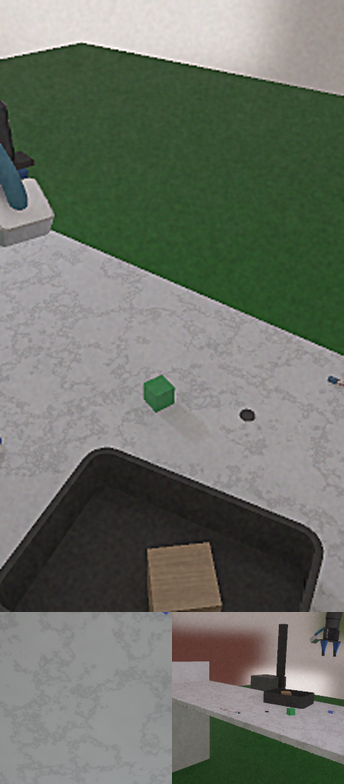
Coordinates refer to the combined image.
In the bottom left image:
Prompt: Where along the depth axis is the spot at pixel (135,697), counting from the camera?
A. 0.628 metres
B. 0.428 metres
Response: B.

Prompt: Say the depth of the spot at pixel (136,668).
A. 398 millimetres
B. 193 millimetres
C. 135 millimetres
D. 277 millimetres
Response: A.

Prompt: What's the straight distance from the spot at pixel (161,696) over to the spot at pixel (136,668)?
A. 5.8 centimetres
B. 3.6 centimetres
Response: A.

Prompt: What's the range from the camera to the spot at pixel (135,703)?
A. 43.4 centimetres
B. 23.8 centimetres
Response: A.

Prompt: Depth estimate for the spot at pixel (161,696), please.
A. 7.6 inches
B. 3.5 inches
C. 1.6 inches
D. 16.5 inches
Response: D.

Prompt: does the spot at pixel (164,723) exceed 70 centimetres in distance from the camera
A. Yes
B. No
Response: B.

